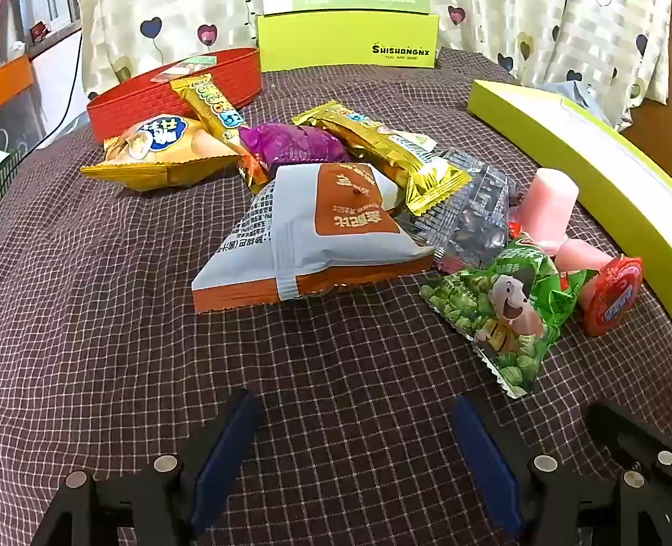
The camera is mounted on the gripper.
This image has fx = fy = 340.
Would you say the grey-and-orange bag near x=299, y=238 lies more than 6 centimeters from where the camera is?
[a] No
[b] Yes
[b]
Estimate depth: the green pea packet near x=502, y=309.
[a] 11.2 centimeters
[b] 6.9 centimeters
[a]
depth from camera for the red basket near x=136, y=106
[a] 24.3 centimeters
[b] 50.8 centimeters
[a]
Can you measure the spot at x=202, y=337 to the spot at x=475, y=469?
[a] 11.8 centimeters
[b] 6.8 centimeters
[a]
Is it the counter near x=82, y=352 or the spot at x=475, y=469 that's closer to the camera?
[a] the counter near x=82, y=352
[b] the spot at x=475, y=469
[b]
